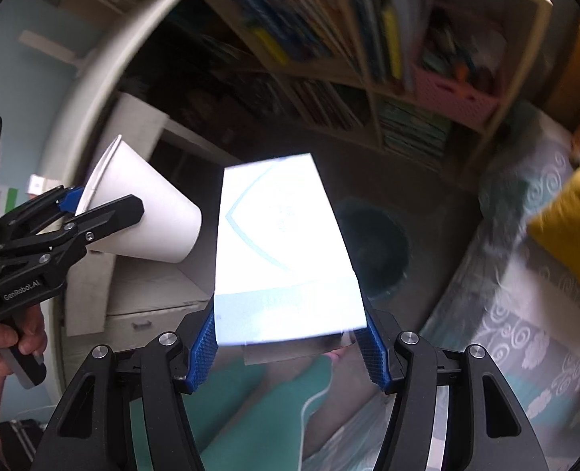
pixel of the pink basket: (453, 89)
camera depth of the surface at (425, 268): 71.1 centimetres
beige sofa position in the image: no beige sofa in view
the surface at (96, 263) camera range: 41.3 centimetres
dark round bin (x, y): (381, 249)
